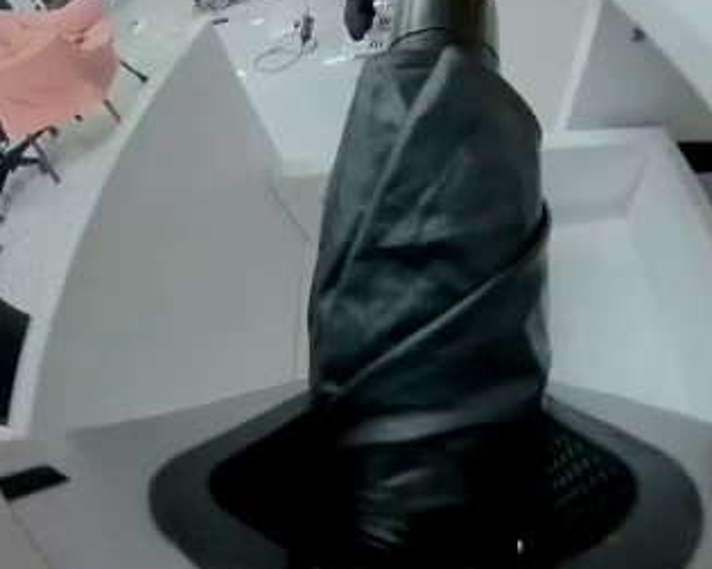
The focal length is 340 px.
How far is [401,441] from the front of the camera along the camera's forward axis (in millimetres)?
73

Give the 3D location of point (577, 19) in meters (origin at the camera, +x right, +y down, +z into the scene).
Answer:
(0.492, -0.597, 0.514)

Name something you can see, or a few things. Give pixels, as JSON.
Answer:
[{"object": "folded black umbrella", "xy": [430, 211]}]

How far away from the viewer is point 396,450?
7.4 centimetres

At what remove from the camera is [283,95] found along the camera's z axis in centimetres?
123.9

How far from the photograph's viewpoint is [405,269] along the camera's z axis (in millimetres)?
74

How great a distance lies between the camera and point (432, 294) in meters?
0.073

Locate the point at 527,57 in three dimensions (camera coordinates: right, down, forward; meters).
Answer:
(0.409, -0.550, 0.636)

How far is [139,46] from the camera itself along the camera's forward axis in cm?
182.7

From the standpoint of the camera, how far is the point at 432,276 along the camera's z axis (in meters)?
0.072

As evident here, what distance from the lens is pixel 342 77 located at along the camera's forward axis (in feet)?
3.987
